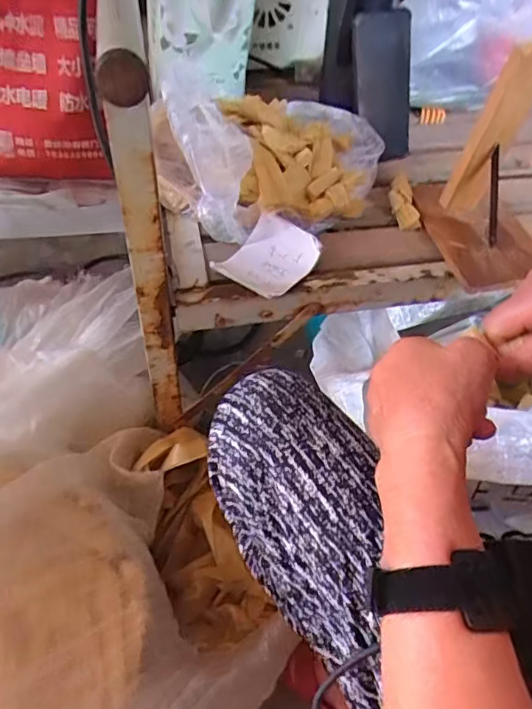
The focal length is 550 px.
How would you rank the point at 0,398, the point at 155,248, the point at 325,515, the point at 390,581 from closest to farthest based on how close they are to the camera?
the point at 390,581
the point at 325,515
the point at 155,248
the point at 0,398

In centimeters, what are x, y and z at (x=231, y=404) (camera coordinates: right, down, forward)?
(-2.6, 3.8, 42.7)

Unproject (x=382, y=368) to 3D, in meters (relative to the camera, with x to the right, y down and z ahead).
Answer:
(0.074, 0.009, 0.355)

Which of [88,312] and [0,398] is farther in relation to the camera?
[88,312]

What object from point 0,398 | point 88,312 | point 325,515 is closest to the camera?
point 325,515

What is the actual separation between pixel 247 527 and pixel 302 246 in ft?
0.929

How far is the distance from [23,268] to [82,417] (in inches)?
23.11

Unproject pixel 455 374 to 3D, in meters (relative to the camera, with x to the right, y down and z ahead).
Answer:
(0.108, 0.011, 0.317)

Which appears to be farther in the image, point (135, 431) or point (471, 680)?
point (135, 431)

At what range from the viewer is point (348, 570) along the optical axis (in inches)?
14.20

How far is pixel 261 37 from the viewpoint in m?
0.785

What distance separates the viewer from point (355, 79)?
2.160 ft

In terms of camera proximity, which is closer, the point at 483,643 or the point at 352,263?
the point at 483,643

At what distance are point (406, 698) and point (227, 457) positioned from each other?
0.211 metres

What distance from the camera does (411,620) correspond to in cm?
25.9

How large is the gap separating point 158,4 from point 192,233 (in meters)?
0.306

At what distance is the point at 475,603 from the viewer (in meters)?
0.257

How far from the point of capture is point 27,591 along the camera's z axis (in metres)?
0.428

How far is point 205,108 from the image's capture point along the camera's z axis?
60.7cm

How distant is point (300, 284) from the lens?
544 mm

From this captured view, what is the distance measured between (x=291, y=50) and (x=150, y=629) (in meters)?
0.771

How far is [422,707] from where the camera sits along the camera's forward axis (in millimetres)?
236

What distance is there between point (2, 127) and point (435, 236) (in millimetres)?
865
